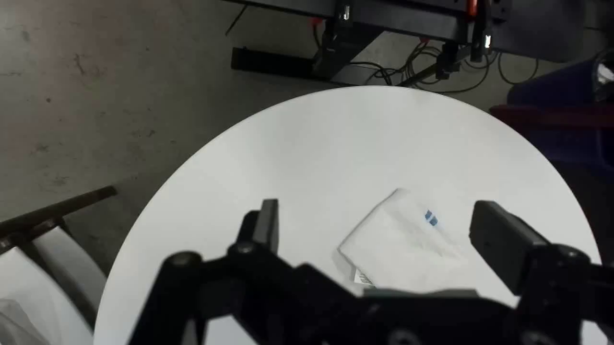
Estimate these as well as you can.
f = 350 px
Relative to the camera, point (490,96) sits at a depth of 161.6cm.
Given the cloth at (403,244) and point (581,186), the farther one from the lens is point (581,186).
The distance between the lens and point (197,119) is 141.0cm.
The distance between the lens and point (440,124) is 59.8cm.
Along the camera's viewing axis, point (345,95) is 57.6cm out.
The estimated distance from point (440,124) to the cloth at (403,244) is 21.4cm.
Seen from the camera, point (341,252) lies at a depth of 58.7cm.
